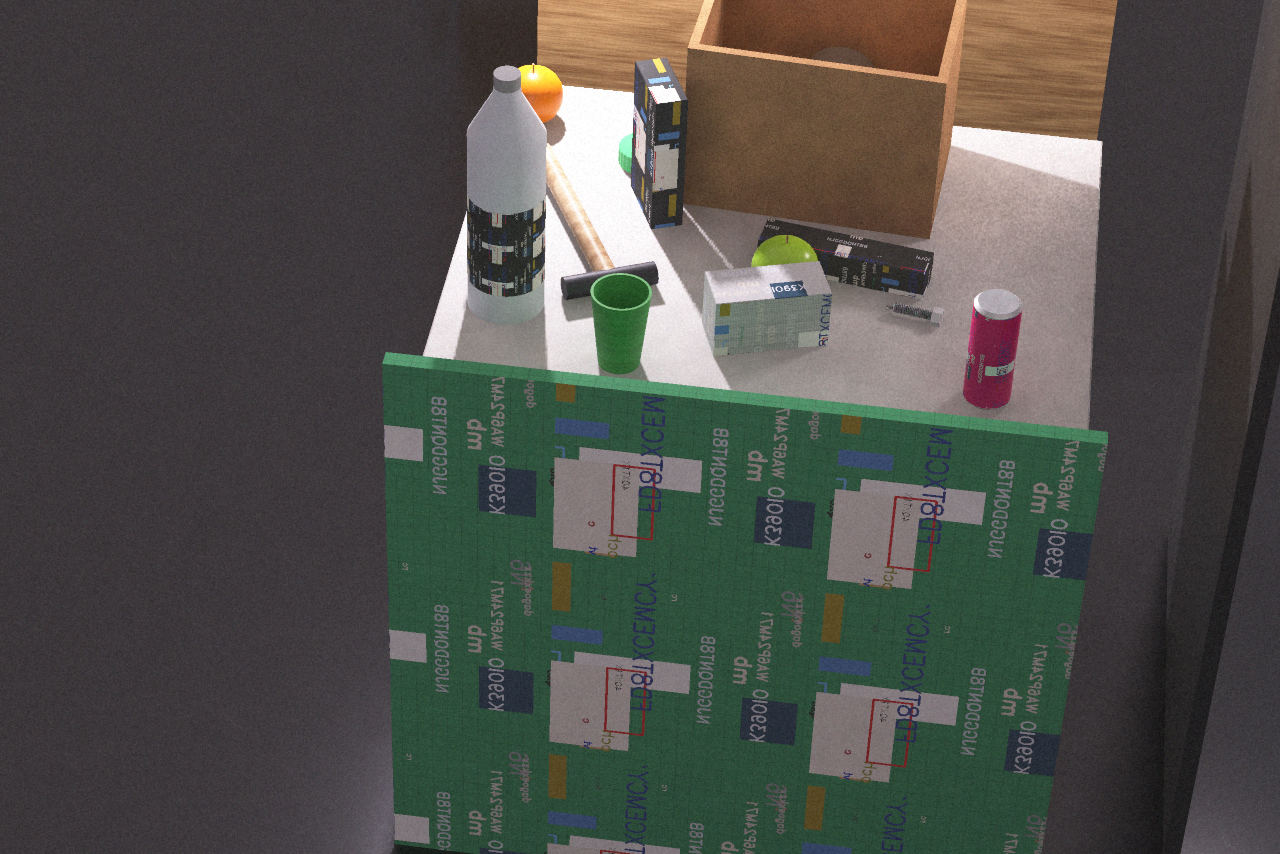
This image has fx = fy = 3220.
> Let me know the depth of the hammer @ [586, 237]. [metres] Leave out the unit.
3.74
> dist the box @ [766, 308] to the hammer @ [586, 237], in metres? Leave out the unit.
0.27
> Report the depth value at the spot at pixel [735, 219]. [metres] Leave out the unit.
3.82
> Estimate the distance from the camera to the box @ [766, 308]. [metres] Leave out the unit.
3.59
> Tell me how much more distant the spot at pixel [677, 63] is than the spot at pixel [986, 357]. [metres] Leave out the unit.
0.85
